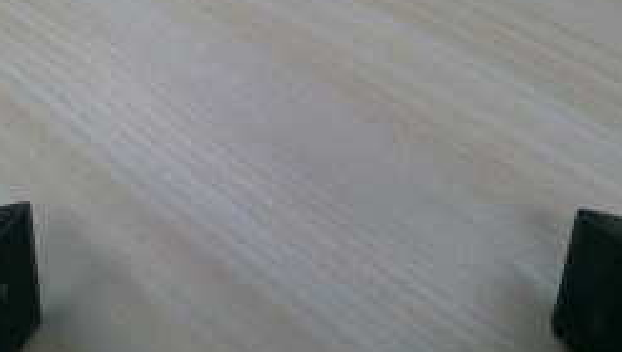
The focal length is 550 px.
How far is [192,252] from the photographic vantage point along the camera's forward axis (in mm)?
101

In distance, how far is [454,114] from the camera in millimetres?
123

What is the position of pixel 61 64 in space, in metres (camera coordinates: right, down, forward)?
(-0.056, -0.025, 0.118)

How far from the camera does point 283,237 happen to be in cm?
10.4

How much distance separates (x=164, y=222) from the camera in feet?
0.34

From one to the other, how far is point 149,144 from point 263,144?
24 millimetres

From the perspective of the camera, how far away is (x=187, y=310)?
0.315 feet

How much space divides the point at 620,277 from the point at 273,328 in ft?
0.17

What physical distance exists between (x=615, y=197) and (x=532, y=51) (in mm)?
38

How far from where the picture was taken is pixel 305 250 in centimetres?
10.4

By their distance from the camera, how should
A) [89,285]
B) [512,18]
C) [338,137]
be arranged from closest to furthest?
[89,285] → [338,137] → [512,18]

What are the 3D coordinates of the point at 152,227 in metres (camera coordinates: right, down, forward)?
(-0.031, 0.010, 0.102)

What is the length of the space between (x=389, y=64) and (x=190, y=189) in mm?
54

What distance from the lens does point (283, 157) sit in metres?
0.11

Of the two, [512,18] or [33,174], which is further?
[512,18]

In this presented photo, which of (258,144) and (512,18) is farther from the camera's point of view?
(512,18)

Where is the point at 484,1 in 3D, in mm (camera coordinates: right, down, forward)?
(42, -42, 139)

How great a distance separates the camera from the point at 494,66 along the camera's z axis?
0.13 metres

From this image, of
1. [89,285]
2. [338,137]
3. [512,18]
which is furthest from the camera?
[512,18]

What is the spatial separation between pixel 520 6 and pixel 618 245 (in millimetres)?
80

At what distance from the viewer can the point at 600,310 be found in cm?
8.2

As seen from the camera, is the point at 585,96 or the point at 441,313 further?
the point at 585,96

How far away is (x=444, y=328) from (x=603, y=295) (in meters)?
0.03
